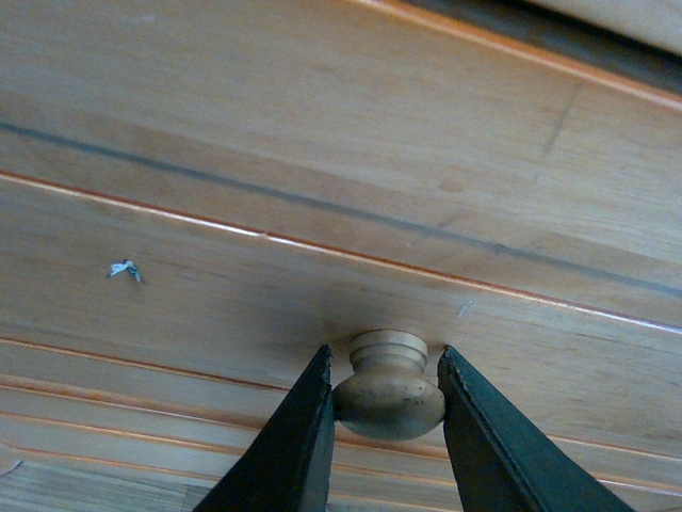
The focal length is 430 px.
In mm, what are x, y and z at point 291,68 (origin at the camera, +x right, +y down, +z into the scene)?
(-7, -26, 56)

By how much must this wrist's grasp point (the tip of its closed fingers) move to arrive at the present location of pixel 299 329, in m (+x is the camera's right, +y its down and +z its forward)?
(-0.017, -0.007, -0.004)

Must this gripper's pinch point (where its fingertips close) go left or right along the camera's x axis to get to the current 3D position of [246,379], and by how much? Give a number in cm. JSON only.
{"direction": "left", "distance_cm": 3.5}

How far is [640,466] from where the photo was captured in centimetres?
16.2

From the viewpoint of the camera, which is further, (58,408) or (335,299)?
(58,408)

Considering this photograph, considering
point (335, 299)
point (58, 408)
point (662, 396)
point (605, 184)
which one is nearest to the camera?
point (605, 184)

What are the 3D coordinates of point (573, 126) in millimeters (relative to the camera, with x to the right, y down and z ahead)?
(32, -19, 58)

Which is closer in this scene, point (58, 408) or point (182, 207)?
point (182, 207)

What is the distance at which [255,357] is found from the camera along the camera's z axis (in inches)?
4.31

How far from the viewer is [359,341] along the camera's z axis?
95 mm

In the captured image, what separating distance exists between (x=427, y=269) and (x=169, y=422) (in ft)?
0.44

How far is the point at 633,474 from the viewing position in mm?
170

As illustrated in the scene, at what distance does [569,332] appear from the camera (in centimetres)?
9.2

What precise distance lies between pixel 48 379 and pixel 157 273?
0.09m

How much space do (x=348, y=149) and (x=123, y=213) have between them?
0.04 metres

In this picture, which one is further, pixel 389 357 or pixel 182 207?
pixel 389 357

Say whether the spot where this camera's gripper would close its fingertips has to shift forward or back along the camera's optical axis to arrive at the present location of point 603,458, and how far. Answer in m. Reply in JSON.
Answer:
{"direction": "forward", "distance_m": 0.056}

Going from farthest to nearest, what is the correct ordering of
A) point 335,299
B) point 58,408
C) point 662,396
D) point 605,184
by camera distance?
point 58,408 → point 662,396 → point 335,299 → point 605,184

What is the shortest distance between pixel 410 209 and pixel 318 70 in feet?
0.08

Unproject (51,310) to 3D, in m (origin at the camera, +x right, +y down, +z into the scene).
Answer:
(-0.067, 0.012, 0.097)

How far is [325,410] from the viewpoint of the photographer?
7.7cm

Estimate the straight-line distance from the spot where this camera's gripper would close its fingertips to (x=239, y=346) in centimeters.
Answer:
3.3

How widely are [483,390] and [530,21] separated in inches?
2.35

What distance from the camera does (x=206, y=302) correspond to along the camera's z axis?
8.9cm

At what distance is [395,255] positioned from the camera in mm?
76

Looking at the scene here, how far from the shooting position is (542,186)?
6.4cm

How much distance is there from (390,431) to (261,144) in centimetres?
6.1
